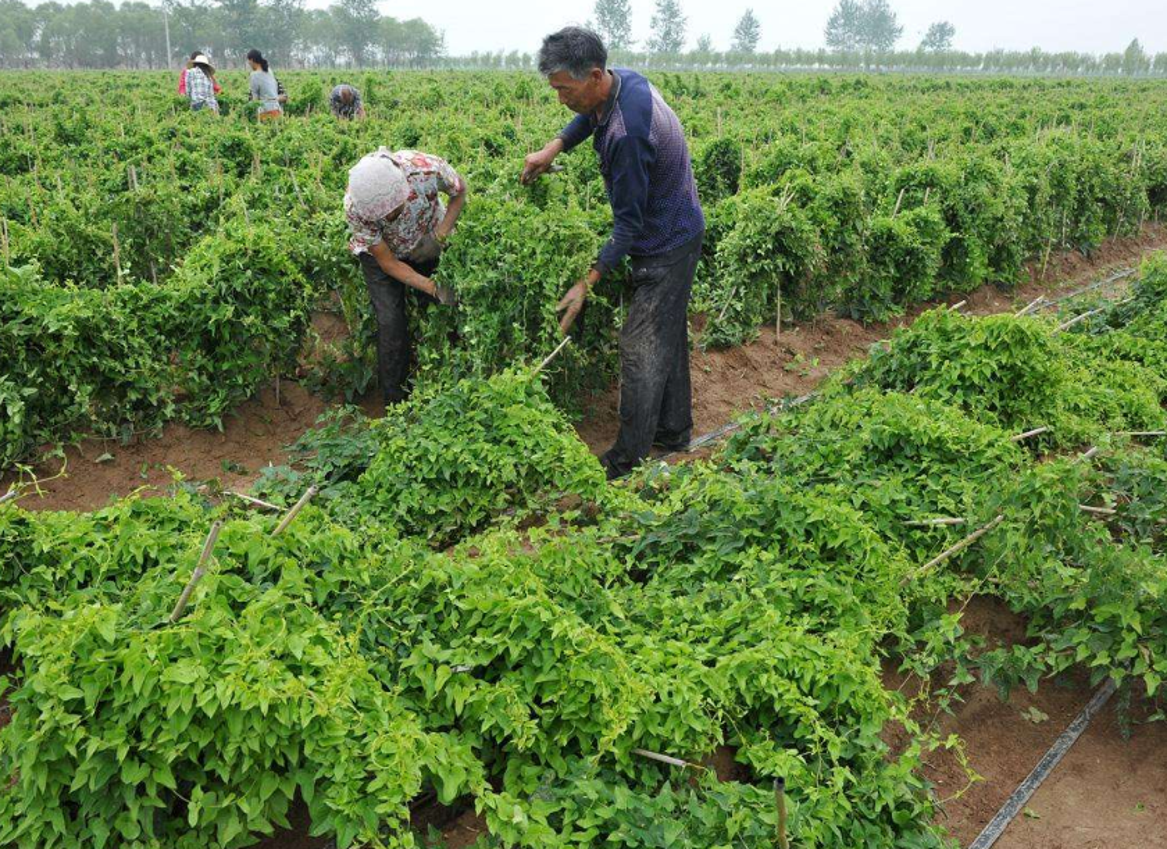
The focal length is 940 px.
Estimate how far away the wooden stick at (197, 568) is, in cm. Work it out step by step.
Endpoints: (221, 520), (174, 623)
Real size ≈ 35.1 cm
Size in the image = √((221 - 174)² + (623 - 520)²) = 113 px
Depth = focal length × real size / size in the image = 940 × 35.1 / 113 = 292.0 cm
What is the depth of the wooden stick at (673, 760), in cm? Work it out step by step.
Endpoints: (632, 750), (705, 769)
Real size ≈ 25.4 cm
Size in the image = √((705 - 632)² + (769 - 750)²) = 75 px
Depth = focal length × real size / size in the image = 940 × 25.4 / 75 = 318.3 cm
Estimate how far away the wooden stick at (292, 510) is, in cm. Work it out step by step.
Endpoints: (318, 484), (273, 536)
Real size ≈ 24.6 cm
Size in the image = √((318 - 273)² + (536 - 484)²) = 69 px
Depth = focal length × real size / size in the image = 940 × 24.6 / 69 = 335.1 cm
